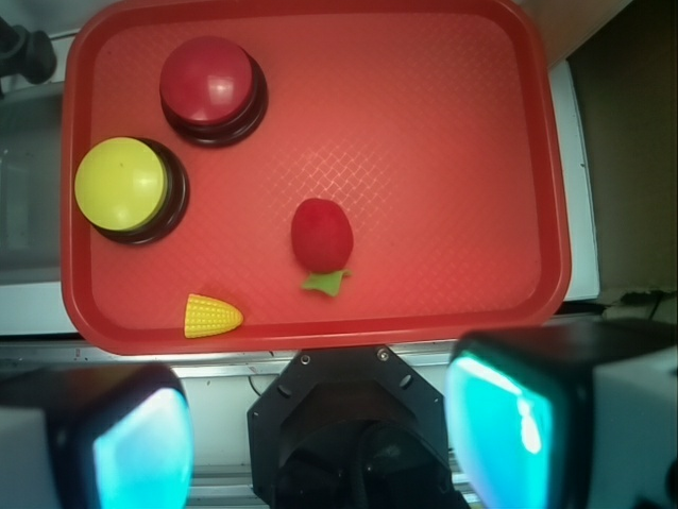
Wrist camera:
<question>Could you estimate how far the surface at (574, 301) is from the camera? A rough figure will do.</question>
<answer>12 inches.</answer>
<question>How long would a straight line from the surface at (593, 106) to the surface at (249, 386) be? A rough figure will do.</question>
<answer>15 inches.</answer>
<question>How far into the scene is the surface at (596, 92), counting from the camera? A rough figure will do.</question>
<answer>11 inches.</answer>
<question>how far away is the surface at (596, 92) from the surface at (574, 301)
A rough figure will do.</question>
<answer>7 inches.</answer>
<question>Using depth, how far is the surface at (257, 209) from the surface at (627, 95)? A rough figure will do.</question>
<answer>12 inches.</answer>
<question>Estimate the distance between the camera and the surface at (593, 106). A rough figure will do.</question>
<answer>12 inches.</answer>
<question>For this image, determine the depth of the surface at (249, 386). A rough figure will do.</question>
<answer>11 inches.</answer>
